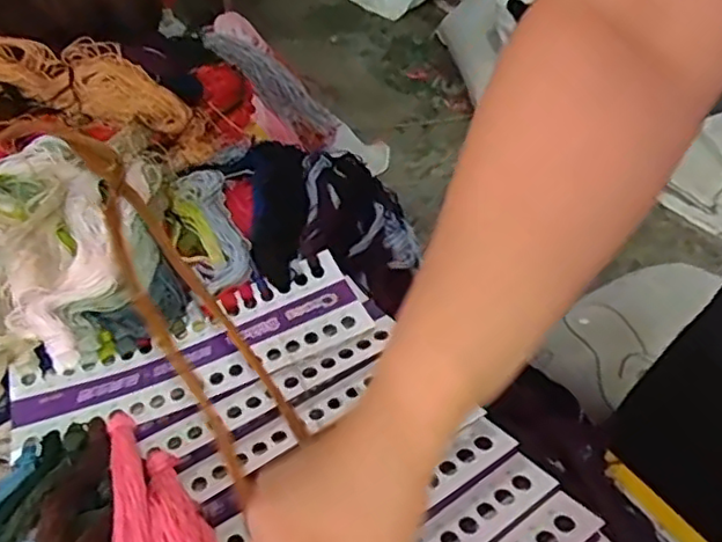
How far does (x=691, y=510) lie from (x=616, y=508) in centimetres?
20.6

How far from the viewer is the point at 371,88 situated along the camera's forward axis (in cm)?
184.7

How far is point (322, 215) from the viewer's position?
1.828 feet

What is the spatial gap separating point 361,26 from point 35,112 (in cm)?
153.0

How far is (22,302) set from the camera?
18.63 inches

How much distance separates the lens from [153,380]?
0.457 metres

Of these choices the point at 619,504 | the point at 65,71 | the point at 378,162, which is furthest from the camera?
the point at 378,162

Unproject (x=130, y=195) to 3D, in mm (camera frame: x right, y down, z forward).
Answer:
(-182, -60, 536)

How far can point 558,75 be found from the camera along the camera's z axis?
12.28 inches

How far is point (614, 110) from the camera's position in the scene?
0.310 metres

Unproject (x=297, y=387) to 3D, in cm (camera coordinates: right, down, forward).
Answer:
(-4.0, 7.3, 44.1)

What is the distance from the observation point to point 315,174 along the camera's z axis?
598mm

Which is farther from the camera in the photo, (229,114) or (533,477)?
(229,114)

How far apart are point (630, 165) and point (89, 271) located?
0.362 metres

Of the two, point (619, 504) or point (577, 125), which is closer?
point (577, 125)

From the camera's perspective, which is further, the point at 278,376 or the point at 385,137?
the point at 385,137

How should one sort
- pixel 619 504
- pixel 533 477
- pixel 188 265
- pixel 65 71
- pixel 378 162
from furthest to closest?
1. pixel 378 162
2. pixel 65 71
3. pixel 188 265
4. pixel 619 504
5. pixel 533 477

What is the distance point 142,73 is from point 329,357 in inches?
14.86

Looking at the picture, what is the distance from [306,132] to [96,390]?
1.250 meters

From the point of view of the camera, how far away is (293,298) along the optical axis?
19.57 inches

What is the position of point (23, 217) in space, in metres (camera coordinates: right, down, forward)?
(-0.265, -0.042, 0.526)

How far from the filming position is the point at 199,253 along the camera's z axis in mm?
522

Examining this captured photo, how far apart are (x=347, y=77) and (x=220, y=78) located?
3.812 feet
